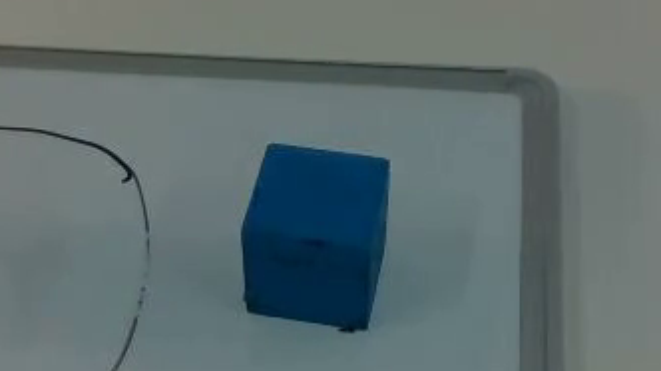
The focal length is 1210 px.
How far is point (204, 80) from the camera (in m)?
0.589
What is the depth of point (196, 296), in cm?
49.6
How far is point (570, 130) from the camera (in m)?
0.563
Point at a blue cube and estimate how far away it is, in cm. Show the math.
Position in the image: (321, 204)
Opposite edges: (298, 319), (329, 152)
Size in the image = √((329 - 298)² + (319 - 152)²) = 170 px
Physical size ≈ 6.6 cm
Depth = focal length · physical size / size in the image = 1210 · 6.6 / 170 = 47.0 cm
